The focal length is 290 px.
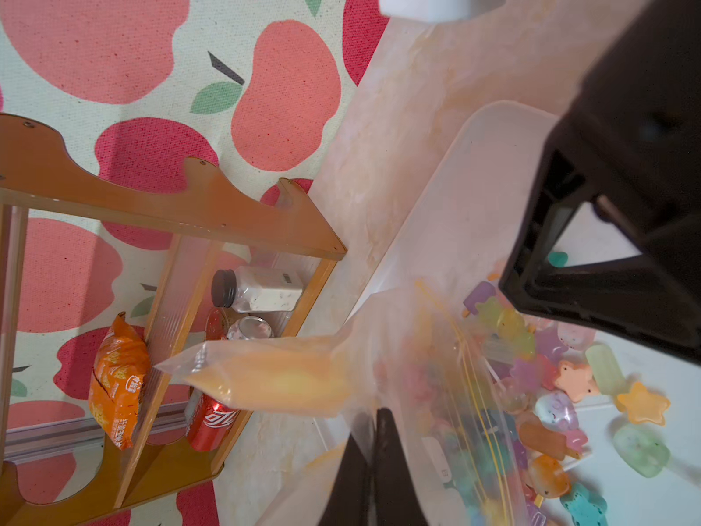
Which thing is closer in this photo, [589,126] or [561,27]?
[589,126]

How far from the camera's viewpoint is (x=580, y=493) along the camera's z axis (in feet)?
0.57

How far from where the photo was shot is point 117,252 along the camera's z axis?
44.4cm

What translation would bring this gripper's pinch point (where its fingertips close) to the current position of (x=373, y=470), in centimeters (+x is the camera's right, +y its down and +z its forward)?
(0.1, 0.2, -1.9)

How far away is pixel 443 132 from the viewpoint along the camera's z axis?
0.29m

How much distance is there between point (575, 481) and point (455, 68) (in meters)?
0.34

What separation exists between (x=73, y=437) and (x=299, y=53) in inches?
29.66

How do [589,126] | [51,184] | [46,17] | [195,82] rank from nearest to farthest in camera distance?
[589,126], [51,184], [46,17], [195,82]

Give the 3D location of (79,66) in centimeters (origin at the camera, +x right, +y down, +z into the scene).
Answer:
(-27.7, -18.9, 31.5)

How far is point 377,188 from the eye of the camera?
35.5 centimetres

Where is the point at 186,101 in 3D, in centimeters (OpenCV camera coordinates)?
(-20.0, -18.6, 37.0)

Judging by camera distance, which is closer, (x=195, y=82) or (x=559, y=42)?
(x=559, y=42)

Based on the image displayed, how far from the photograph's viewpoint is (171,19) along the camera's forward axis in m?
0.32

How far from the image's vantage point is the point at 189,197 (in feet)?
0.93

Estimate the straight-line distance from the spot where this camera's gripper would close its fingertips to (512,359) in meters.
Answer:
0.17

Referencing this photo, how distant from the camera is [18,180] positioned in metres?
0.20

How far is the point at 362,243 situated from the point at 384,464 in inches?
11.83

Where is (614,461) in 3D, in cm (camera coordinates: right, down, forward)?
(16.1, 11.2, 17.0)

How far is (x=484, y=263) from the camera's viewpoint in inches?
9.59

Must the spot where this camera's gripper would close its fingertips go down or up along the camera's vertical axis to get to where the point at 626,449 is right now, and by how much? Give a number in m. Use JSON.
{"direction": "down", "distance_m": 0.055}

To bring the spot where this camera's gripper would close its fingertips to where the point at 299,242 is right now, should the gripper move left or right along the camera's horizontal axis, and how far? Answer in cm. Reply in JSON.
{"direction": "left", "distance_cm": 6.2}

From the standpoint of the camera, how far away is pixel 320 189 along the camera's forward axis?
448 mm

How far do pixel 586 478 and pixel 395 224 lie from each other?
24.5cm

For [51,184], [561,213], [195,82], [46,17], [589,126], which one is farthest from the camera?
[195,82]

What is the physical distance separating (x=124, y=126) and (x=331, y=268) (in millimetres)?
290

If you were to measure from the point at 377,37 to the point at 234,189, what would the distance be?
0.28m

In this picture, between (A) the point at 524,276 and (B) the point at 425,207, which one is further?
(B) the point at 425,207
